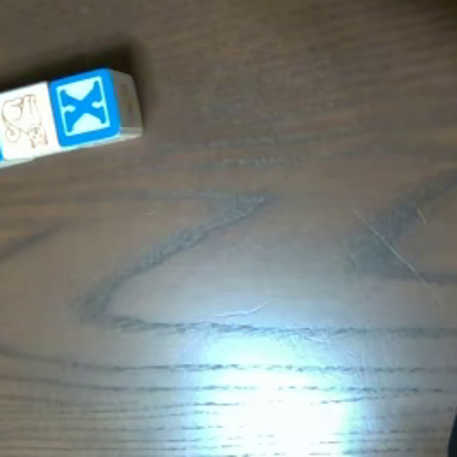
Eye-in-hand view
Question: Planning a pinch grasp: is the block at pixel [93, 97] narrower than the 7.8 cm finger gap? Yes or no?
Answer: Yes

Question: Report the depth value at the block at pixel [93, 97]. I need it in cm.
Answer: 23.8 cm

